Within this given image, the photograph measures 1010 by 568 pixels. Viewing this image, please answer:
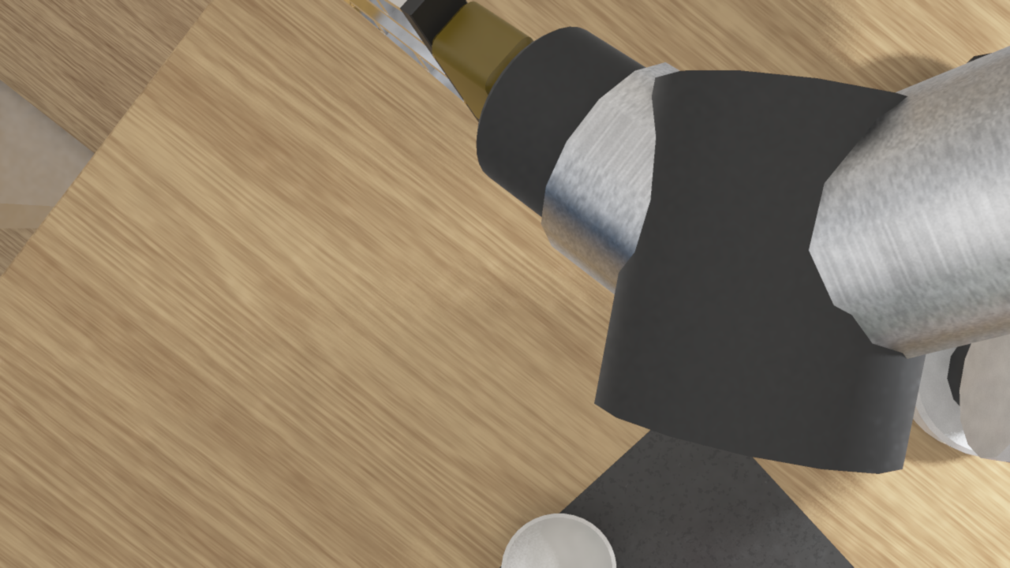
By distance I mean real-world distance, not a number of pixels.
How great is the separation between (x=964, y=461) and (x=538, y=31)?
18.38 inches

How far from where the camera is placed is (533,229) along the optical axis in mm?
829

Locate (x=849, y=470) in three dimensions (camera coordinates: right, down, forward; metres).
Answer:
(0.099, 0.054, 0.312)

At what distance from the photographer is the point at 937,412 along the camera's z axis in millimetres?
799

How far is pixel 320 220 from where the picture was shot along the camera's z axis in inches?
32.66

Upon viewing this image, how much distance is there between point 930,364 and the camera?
0.798m

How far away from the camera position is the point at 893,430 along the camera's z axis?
0.321 meters

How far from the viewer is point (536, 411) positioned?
83.6 cm

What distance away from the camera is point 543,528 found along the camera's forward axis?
2.727 ft

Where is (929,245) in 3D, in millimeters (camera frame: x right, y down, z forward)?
(112, -10, 284)

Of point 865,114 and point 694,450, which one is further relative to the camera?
point 694,450

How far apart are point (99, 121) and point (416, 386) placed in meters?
1.157

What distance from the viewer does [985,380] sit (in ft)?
2.299

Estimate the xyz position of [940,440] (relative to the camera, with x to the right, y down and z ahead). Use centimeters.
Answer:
(33.0, 11.9, 81.8)

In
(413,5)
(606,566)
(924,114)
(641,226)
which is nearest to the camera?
(924,114)

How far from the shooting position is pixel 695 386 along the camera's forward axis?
313 mm

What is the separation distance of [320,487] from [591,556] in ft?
0.711

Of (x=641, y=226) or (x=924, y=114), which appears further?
(x=641, y=226)

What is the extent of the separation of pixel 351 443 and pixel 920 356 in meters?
0.574

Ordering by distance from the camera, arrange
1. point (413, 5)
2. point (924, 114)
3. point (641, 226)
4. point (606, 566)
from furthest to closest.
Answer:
point (606, 566) → point (413, 5) → point (641, 226) → point (924, 114)

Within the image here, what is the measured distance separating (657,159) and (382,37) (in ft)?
1.735

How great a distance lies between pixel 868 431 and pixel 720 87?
0.357 ft
